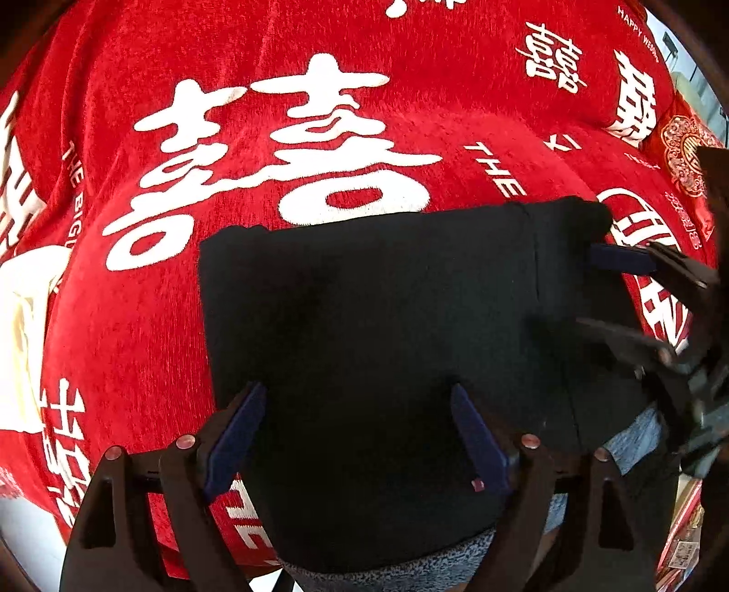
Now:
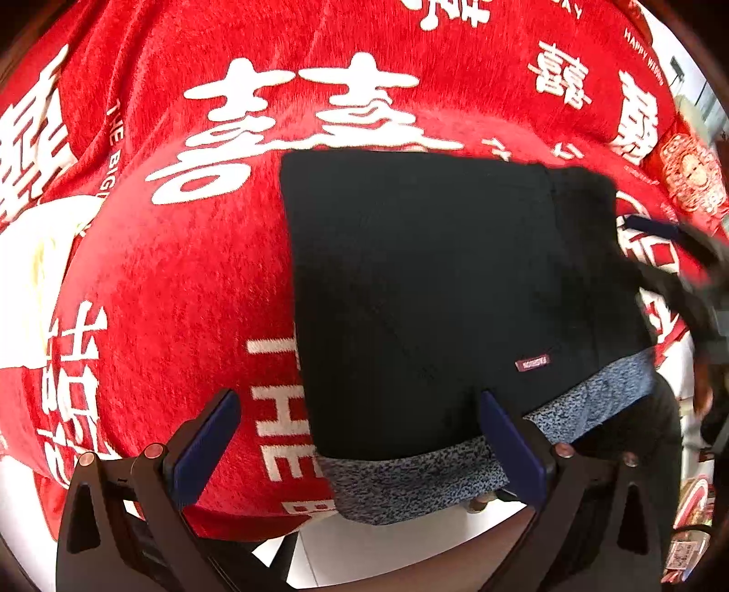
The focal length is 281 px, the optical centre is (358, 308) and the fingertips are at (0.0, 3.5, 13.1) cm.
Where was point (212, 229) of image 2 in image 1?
[158, 308]
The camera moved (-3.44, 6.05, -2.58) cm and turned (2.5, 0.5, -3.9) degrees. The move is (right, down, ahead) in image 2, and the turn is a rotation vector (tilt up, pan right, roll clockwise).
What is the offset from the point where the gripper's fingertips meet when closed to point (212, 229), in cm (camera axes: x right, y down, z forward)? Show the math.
Match in image 1: (158, 308)
Lens distortion: too large to triangulate
Depth by eye ≈ 19.8 cm
Right of the camera ≈ -11.8 cm
Down from the camera ≈ -6.4 cm
From the fingertips = (right, down, depth) - fingertips = (-11.8, -6.4, 19.8) - (0.0, 3.5, 13.1) = (-11.8, -9.9, 6.7) cm
Is that point where the fingertips would close? no
